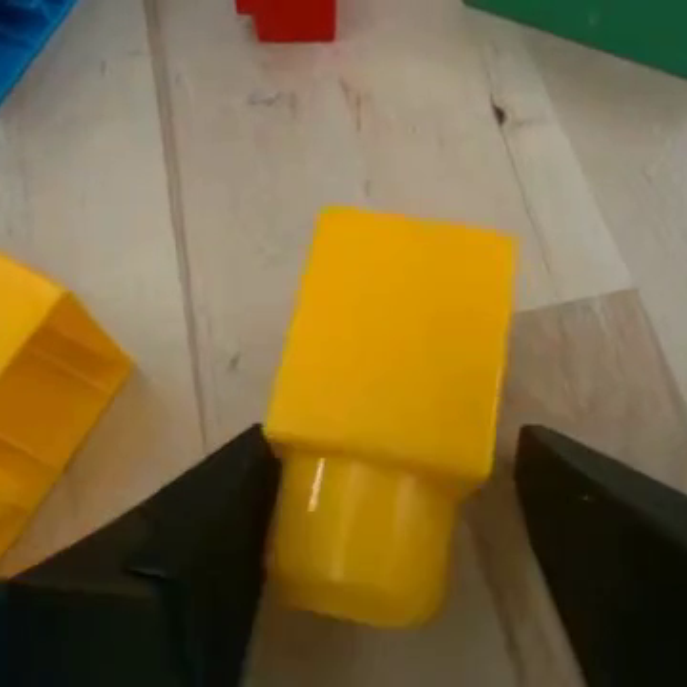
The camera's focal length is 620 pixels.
What does the small yellow plastic brick measure lengthwise? Reply in plain English. Answer: close to 2.3 inches
Tell me if the small yellow plastic brick is wider than 0.58 inches. (yes/no) Answer: Yes.
What depth would a depth sensor at the camera report for the small yellow plastic brick? Reply in plain English. Answer: Maybe 3.4 inches.
